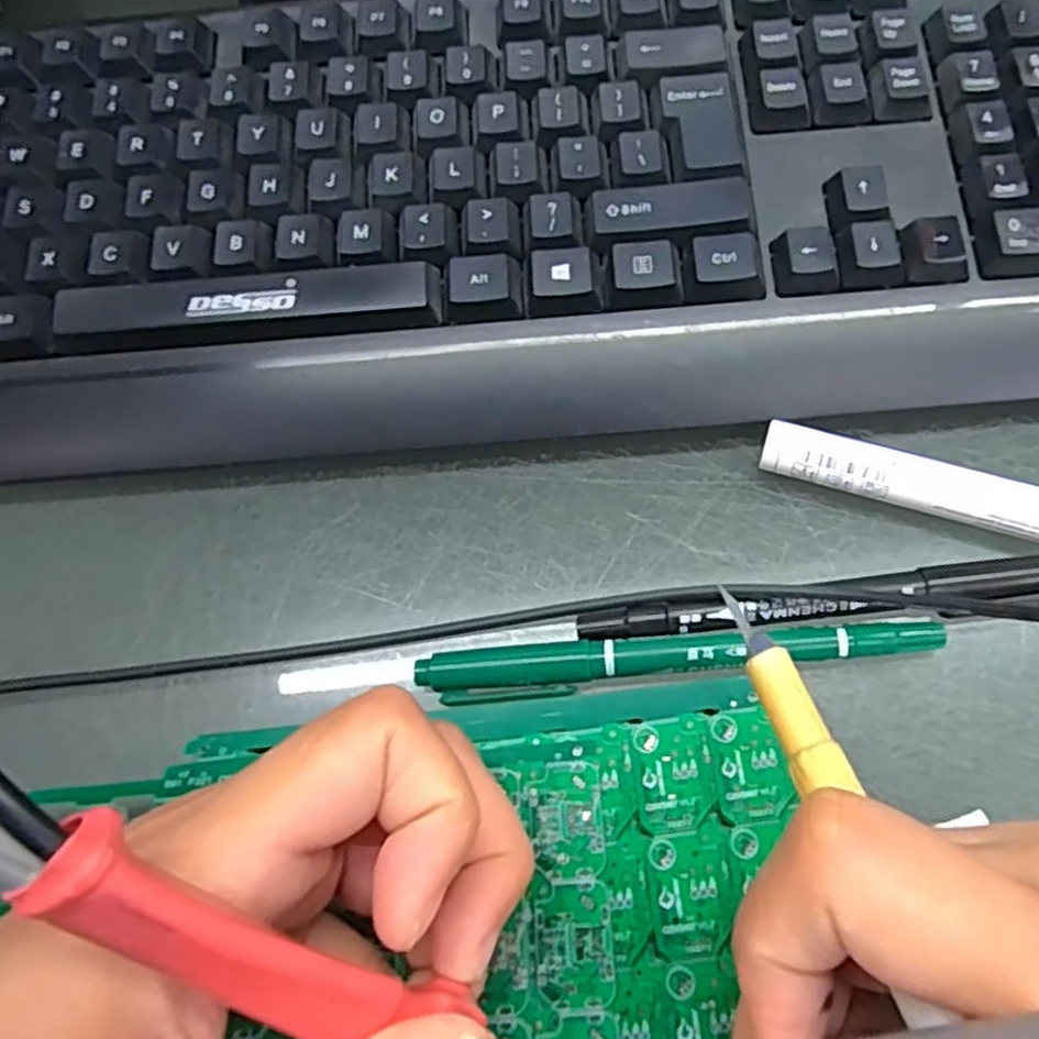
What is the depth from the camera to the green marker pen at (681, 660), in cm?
21.3
